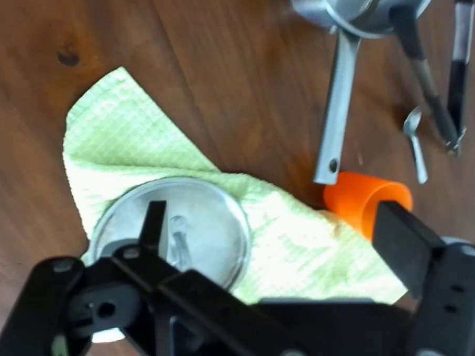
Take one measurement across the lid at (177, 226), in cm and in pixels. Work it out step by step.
True span ~ 17.8 cm
Opposite edges: (105, 211), (250, 242)
Span in pixels = sqrt((250 - 105)**2 + (242 - 211)**2) = 148 px
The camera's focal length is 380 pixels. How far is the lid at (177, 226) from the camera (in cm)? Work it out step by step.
Depth = focal length * true span / span in pixels = 380 * 17.8 / 148 = 45.7 cm
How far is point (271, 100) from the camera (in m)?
0.456
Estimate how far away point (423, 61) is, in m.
0.395
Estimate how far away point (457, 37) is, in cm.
43.8
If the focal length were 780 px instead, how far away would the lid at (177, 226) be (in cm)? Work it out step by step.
Depth = focal length * true span / span in pixels = 780 * 17.8 / 148 = 93.8 cm
